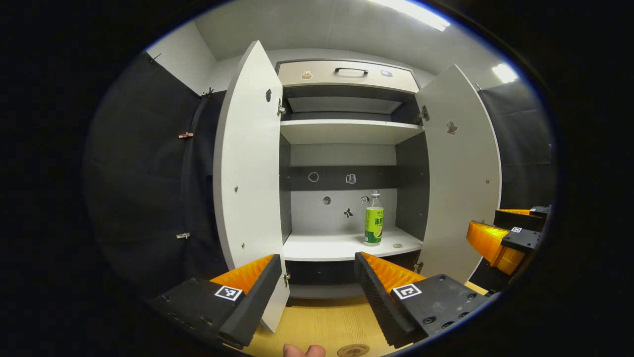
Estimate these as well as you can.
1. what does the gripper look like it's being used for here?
probably reaching for the bottle in the cabinet
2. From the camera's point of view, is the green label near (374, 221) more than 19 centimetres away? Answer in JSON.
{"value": true}
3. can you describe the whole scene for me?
a white cabinet stands with both doors wide open, and a bottle with a green label sits on one of its shelves. two dark gripper fingers with orange parts and black and white markers reach in from the bottom. dark curtains or covers hang on both sides, and there are bright lights on the ceiling.
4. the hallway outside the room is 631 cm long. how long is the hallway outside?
631 cm
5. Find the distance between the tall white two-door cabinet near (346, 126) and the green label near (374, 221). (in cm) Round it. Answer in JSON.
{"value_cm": 37}
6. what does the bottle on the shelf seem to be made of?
plastic, by the look of it
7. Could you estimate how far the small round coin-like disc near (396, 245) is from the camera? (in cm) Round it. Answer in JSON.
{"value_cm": 46}
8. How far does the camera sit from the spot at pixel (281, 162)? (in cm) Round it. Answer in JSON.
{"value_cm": 50}
